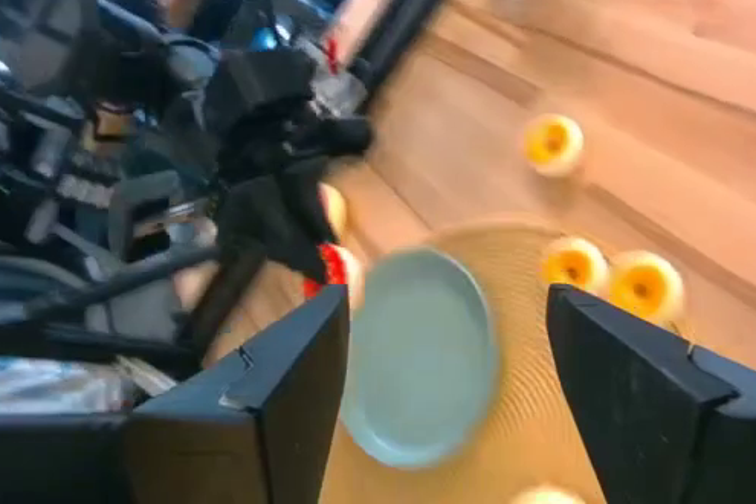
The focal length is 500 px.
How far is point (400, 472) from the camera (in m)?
0.426
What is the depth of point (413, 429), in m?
0.425
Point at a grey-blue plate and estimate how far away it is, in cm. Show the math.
Location: (422, 373)
Edge pixels: (410, 467), (437, 252)
Size in pixels = sqrt((437 - 410)^2 + (467 - 252)^2) = 217 px
True size ≈ 18.2 cm
Distance = focal length * true size / size in pixels = 500 * 18.2 / 217 = 41.9 cm
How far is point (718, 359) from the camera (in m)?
0.071
